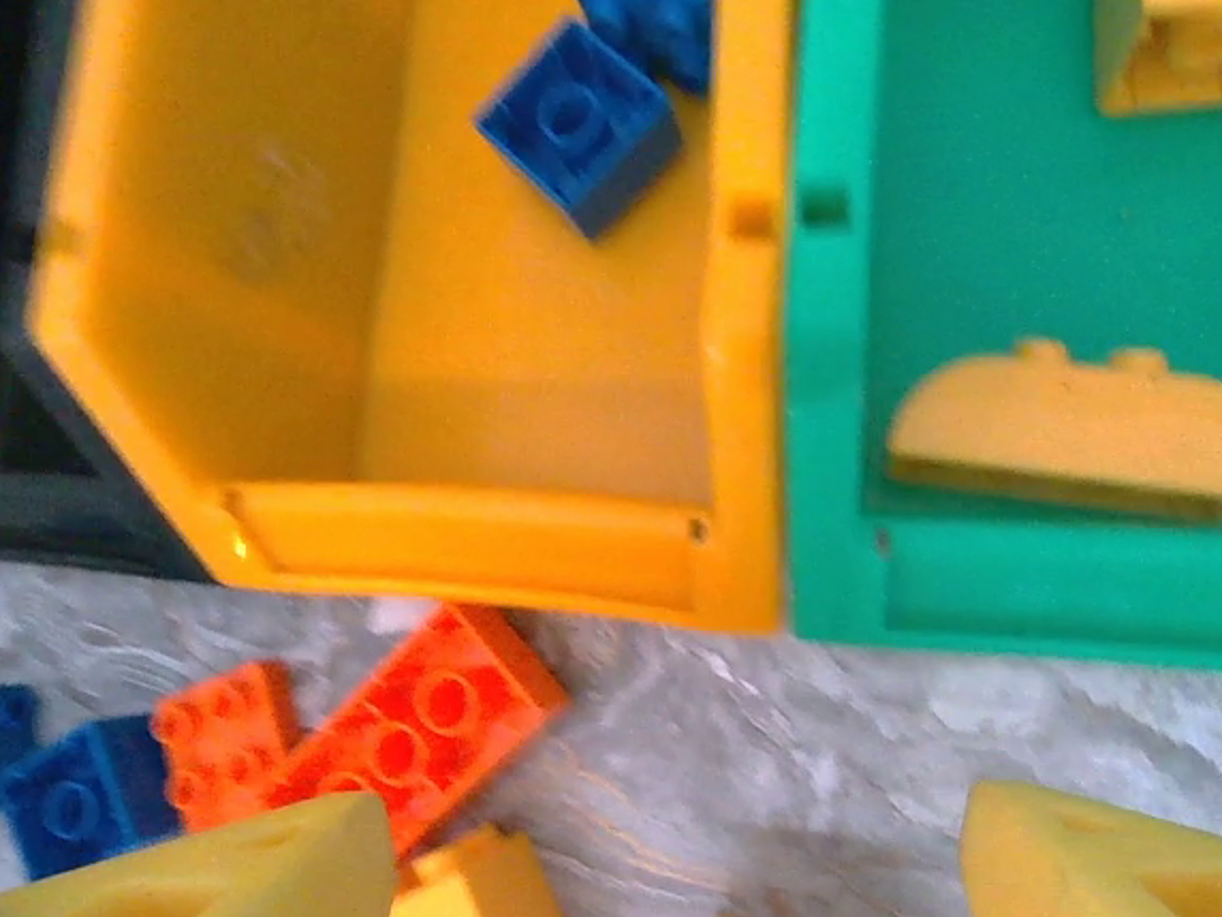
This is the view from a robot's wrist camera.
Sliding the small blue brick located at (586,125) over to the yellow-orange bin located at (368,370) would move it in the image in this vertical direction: down.
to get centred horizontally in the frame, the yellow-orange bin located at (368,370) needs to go right.
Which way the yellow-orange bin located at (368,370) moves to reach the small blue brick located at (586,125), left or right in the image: right.
